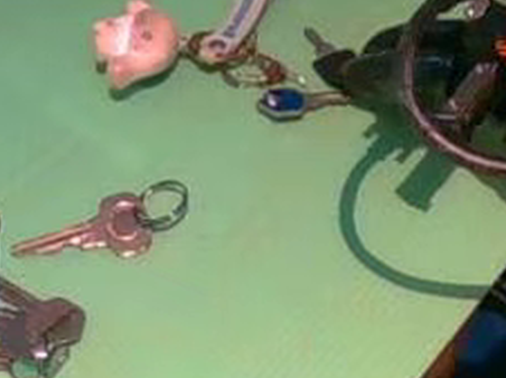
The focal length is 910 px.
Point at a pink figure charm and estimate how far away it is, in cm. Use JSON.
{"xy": [137, 43], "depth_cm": 38.5}
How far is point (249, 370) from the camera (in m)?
0.314
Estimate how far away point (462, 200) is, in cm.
36.1
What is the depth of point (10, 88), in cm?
39.6
